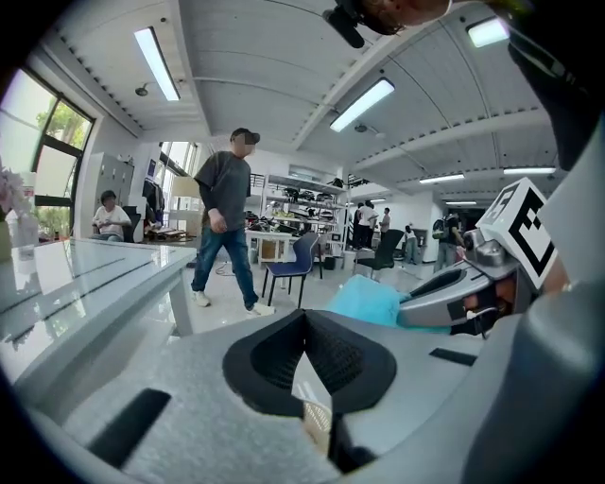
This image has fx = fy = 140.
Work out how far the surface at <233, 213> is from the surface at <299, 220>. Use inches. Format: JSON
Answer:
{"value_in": 70.4}
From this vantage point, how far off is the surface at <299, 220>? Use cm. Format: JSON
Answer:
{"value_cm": 282.6}
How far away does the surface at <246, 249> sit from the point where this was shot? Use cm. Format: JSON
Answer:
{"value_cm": 125.4}
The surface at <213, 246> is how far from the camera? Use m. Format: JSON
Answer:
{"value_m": 1.102}
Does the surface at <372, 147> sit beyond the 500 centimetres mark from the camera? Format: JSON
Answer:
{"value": false}
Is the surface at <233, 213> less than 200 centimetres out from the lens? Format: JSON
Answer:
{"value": true}
